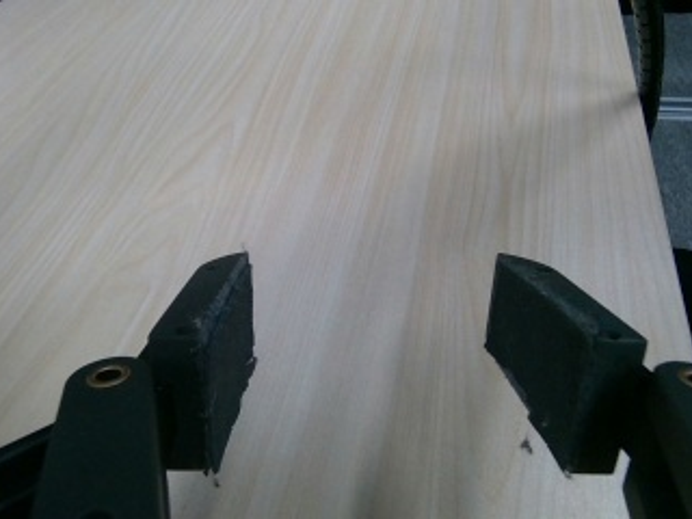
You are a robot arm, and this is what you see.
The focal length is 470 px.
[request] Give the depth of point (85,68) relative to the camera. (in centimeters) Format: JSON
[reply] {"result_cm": 37.1}
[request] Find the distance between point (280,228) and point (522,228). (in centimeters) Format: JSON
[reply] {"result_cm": 11.8}
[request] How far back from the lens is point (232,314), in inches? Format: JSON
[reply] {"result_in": 3.4}
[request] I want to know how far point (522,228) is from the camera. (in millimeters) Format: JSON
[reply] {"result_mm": 223}
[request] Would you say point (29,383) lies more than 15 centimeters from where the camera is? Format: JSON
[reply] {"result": true}
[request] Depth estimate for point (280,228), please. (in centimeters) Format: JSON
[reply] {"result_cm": 24.1}
